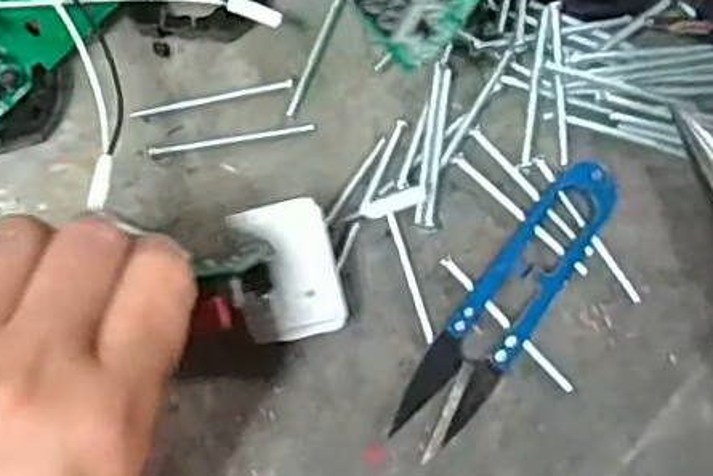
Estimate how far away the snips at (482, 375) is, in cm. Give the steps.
Opposite edges: (590, 160), (392, 433)
Real size ~ 11.7 cm
Apparent size = sqrt((590 - 392)**2 + (433 - 160)**2) = 337 px
Focal length ~ 900 px
Distance = focal length * real size / apparent size = 900 * 11.7 / 337 = 31.2 cm
